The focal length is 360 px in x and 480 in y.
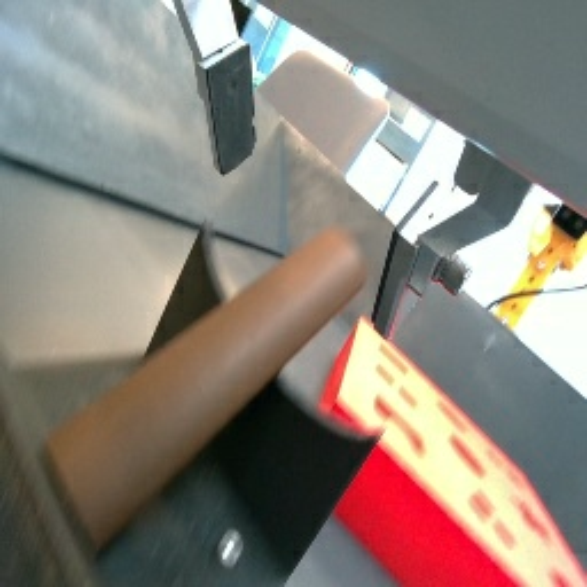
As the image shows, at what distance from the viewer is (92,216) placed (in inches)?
11.54

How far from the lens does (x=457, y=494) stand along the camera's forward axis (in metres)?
0.23

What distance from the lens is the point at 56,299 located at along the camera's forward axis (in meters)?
0.20

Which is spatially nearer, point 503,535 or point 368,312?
point 503,535

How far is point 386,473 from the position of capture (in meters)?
0.21

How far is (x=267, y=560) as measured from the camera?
16.2 cm

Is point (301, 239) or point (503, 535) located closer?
point (503, 535)

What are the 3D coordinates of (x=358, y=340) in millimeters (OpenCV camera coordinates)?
(70, 34, 348)

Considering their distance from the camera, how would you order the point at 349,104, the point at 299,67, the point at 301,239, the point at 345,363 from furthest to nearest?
1. the point at 299,67
2. the point at 349,104
3. the point at 301,239
4. the point at 345,363

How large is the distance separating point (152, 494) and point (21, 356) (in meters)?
0.09

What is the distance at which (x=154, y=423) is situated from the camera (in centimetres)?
12.2

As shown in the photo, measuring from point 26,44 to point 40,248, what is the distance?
0.15 meters

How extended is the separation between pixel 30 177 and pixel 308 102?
43.41 inches

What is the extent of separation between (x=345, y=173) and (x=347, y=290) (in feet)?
3.15

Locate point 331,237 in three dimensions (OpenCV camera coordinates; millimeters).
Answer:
(24, -22, 191)

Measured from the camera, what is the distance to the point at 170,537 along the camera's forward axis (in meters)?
0.14

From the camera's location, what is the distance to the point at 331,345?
462 millimetres

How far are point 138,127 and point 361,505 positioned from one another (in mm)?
338

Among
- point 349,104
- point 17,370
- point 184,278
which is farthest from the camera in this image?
point 349,104

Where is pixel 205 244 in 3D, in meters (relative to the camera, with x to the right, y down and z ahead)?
(-0.044, -0.020, 0.191)

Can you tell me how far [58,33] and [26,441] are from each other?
306mm

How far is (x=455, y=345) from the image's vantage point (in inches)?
20.83
